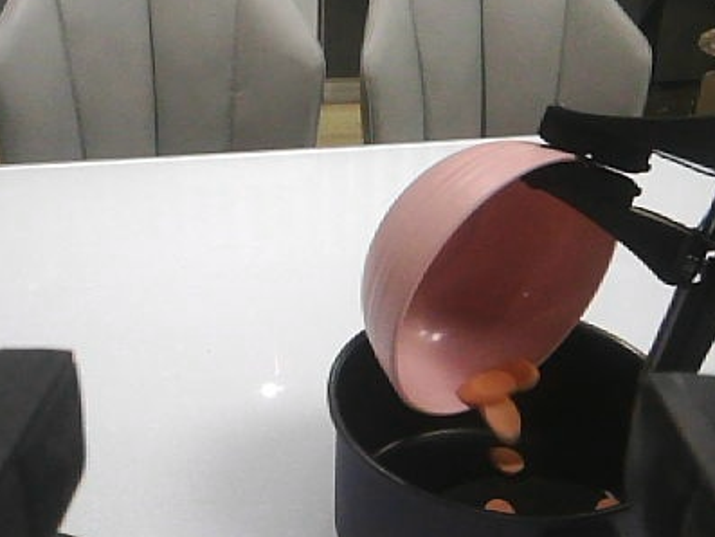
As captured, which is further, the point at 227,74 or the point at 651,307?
the point at 227,74

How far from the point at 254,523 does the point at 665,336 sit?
23.1cm

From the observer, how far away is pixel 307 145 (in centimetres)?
132.1

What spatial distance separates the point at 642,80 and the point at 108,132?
82.5 cm

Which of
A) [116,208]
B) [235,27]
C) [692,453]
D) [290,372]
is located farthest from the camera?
[235,27]

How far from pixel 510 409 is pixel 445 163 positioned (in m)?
0.12

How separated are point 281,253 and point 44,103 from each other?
669 millimetres

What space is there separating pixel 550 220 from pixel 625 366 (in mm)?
88

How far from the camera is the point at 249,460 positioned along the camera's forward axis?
1.651 feet

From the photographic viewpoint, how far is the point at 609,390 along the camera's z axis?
46.3 cm

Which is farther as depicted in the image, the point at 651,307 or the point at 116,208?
the point at 116,208

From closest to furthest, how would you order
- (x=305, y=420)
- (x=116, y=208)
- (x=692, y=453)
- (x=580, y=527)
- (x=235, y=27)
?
(x=692, y=453), (x=580, y=527), (x=305, y=420), (x=116, y=208), (x=235, y=27)

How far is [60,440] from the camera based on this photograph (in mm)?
92

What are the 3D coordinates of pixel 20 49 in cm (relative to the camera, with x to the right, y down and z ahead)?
(-46.0, -29.9, 119.9)

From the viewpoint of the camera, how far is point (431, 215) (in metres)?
0.34

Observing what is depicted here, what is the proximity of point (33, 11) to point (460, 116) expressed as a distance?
2.191 feet

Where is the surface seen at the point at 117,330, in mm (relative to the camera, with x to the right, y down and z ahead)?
(-167, 43, 624)

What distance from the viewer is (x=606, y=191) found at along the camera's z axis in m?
0.35

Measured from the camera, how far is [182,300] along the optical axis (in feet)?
2.17

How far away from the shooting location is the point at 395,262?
347mm

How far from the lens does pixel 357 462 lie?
39.3 centimetres

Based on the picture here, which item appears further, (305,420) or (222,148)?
(222,148)

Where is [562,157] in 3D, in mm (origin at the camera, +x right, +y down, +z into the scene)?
(81, -44, 348)
